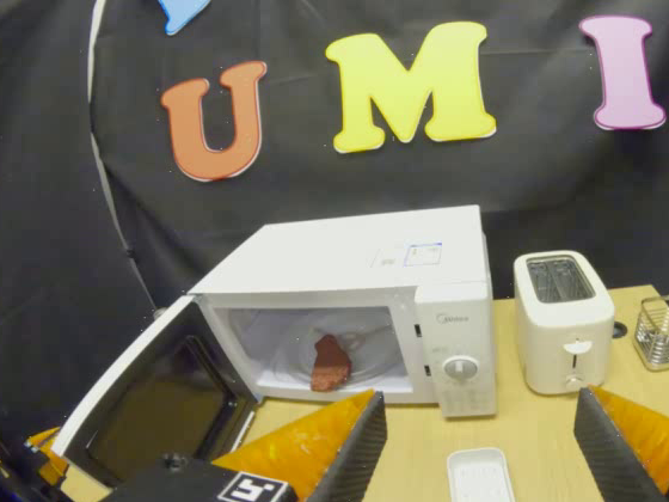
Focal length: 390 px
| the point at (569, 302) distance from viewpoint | 42.6 cm |
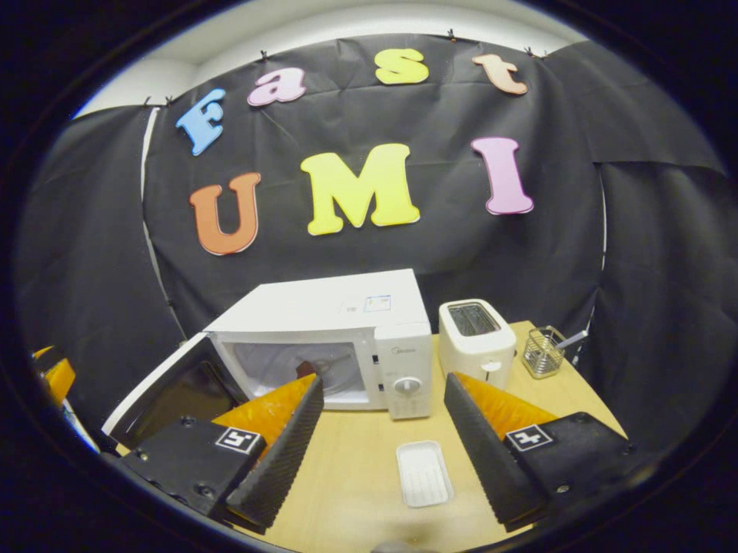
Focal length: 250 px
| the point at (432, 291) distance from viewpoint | 77.2 cm |
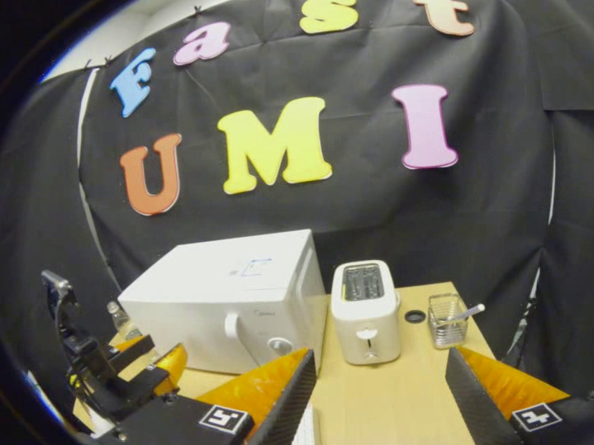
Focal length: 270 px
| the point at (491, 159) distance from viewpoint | 63.3 cm |
